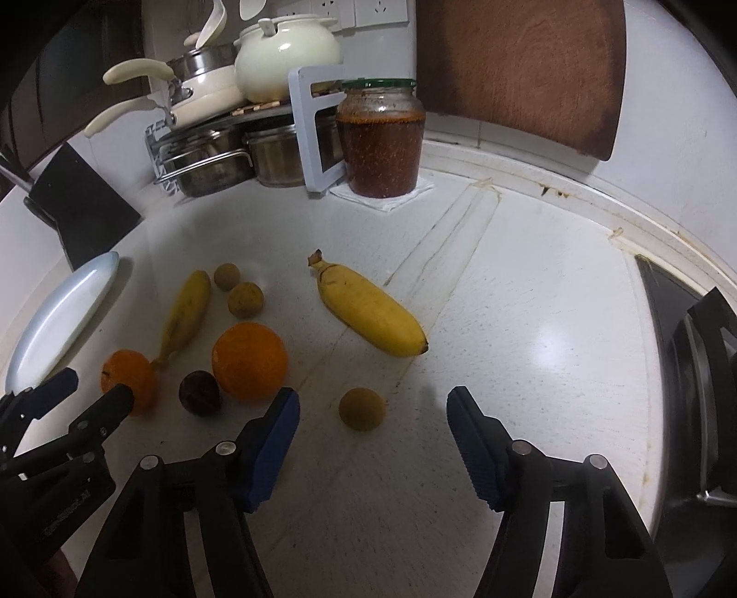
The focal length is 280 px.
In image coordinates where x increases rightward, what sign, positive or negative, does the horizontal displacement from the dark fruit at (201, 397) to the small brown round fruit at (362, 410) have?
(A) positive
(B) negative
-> (A)
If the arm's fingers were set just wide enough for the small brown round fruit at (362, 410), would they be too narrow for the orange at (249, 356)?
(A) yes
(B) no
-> (A)
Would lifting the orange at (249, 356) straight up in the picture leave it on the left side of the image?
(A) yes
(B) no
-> (A)
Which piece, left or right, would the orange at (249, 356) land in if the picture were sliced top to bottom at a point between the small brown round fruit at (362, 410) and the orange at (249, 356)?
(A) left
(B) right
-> (A)
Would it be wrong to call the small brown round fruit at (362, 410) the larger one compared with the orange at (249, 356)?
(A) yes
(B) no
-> (A)
